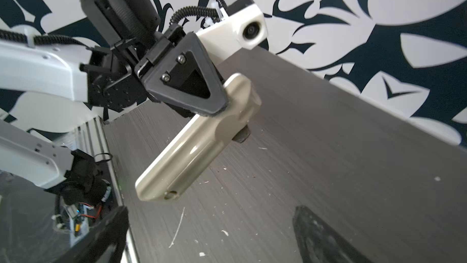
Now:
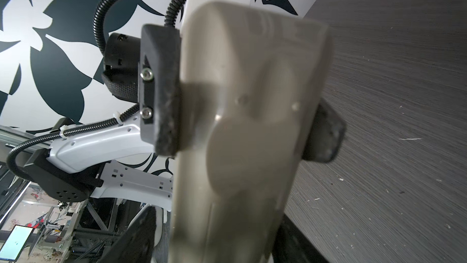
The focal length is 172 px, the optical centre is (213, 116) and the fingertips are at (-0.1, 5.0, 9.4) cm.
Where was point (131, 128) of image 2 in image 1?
[49, 57]
